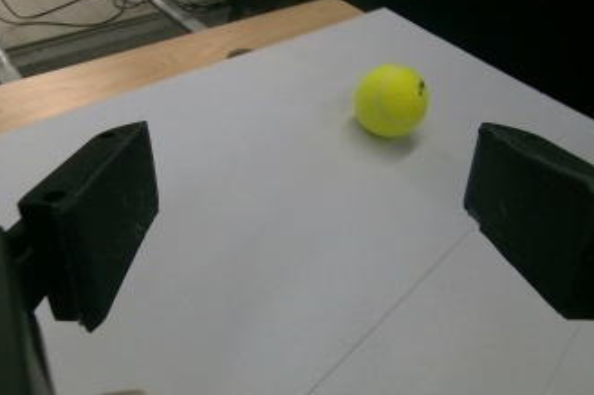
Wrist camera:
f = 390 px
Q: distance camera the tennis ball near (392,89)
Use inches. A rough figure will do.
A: 13 inches
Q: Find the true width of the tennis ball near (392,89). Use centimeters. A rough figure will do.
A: 6 centimeters
